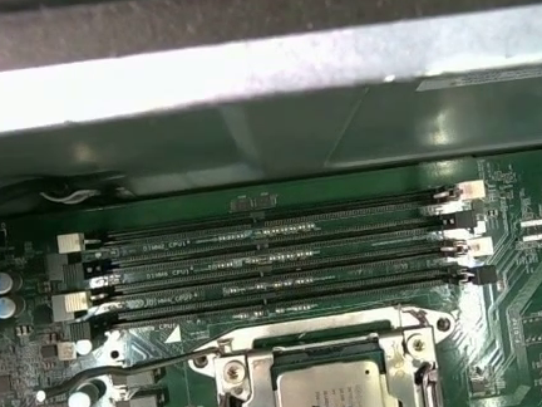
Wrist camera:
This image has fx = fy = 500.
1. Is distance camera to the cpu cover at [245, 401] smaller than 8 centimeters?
no
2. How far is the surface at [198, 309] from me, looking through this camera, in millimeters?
189
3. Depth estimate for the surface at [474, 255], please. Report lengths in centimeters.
17
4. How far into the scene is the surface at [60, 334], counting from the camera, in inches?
8
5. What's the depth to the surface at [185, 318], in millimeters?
189
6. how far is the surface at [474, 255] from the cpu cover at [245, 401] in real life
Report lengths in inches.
4
